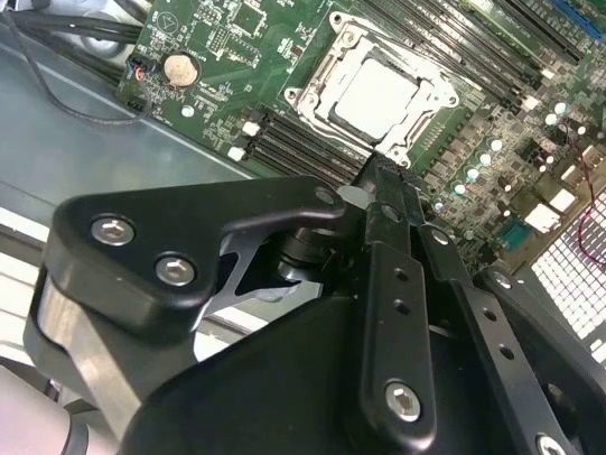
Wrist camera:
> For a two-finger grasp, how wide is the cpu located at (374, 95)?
0.042 m
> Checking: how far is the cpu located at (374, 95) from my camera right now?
0.294 m
